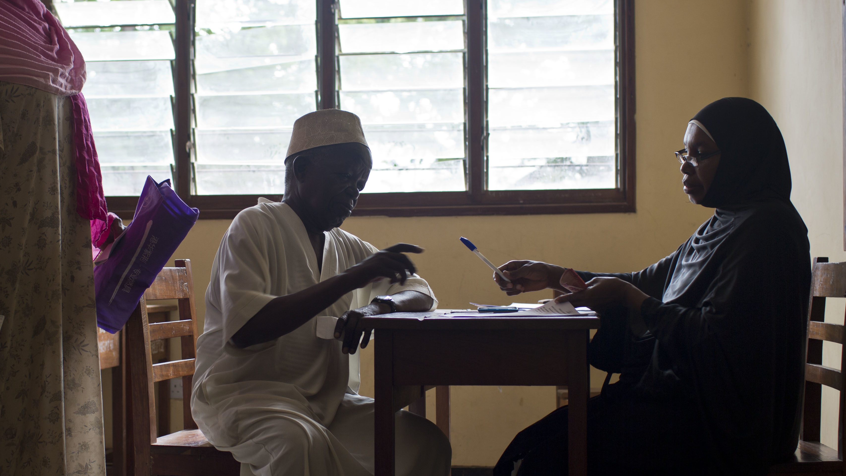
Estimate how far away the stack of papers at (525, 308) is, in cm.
257.2
